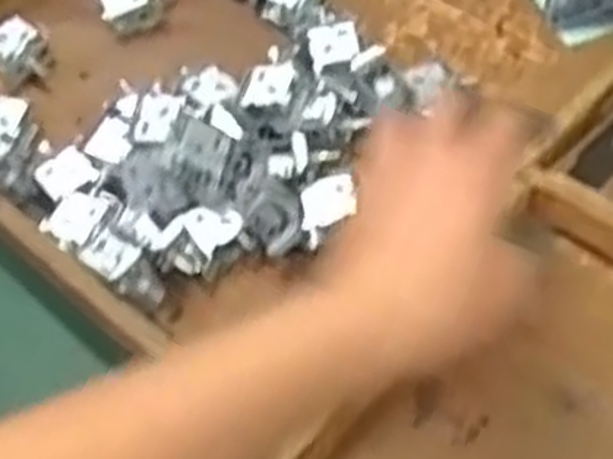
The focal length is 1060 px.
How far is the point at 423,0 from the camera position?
28.18 inches

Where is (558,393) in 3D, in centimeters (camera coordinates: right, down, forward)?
(12.2, 7.9, 52.0)

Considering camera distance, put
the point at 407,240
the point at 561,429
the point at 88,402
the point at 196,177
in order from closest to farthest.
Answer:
the point at 88,402, the point at 407,240, the point at 561,429, the point at 196,177

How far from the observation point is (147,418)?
0.359 meters

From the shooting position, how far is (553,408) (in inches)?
20.41

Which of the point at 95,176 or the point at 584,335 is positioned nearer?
the point at 584,335

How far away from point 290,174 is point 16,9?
0.265m

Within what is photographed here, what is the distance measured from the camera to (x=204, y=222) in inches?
24.22

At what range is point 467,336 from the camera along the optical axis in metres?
0.429

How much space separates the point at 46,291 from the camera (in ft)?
2.013

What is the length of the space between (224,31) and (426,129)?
301 mm

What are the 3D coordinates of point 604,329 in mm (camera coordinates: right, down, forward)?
(147, 49, 528)

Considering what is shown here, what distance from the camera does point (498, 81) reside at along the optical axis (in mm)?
672

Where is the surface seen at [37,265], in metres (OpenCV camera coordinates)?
(-0.153, 0.020, 0.610)

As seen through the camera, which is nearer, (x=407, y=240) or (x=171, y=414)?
(x=171, y=414)

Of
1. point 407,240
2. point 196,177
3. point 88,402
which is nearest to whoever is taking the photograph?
point 88,402

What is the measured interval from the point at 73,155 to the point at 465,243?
0.996ft

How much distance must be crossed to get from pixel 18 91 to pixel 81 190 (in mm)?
119

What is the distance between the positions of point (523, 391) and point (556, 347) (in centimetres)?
2.7

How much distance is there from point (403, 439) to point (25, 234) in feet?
0.812

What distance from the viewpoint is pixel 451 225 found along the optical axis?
442mm

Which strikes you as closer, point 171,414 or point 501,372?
point 171,414

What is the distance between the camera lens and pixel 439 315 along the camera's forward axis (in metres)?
0.421
